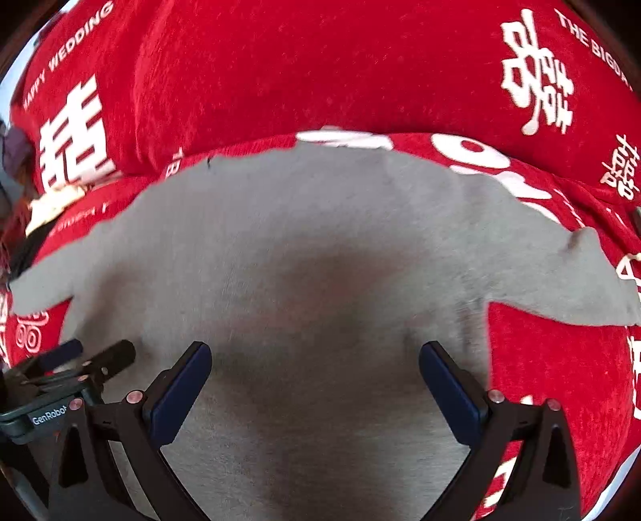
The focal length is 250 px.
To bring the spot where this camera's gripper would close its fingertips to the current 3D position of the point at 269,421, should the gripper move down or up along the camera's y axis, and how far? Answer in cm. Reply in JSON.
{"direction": "down", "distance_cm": 4.8}

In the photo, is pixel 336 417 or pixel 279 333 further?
pixel 279 333

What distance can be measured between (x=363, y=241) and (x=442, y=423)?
0.434ft

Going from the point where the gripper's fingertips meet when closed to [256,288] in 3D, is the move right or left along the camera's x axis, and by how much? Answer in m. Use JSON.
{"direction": "left", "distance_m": 0.041}

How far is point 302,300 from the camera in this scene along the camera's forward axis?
0.514 ft

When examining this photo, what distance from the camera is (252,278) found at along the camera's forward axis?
0.172 metres

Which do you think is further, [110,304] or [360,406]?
[110,304]

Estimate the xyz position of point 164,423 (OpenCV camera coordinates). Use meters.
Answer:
(-0.050, 0.050, 0.060)

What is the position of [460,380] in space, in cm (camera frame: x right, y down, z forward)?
(5.4, 3.9, 7.4)

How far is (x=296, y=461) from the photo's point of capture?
108 millimetres

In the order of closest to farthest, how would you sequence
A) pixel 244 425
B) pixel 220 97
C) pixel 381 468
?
pixel 381 468 → pixel 244 425 → pixel 220 97

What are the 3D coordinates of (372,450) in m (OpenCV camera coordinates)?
(0.031, 0.095, 0.106)

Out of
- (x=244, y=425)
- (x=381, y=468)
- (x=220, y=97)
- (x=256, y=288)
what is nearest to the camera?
(x=381, y=468)

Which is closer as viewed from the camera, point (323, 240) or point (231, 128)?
point (323, 240)

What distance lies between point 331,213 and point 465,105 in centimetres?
24.4

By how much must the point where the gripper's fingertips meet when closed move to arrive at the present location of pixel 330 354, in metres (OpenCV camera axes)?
(0.008, 0.010, 0.007)

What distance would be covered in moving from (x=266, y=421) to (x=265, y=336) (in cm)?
5.3

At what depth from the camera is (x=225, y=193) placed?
24.3 centimetres

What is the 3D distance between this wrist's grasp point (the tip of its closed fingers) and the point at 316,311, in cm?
2.6

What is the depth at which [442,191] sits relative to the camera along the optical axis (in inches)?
7.69

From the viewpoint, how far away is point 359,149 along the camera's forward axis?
25.4cm

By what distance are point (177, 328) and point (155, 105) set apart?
0.339 m

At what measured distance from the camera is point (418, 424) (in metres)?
0.108

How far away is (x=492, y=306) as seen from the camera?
0.140 meters

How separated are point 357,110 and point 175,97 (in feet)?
0.841

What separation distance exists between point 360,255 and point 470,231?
0.310 feet

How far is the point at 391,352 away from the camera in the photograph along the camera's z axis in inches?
5.17
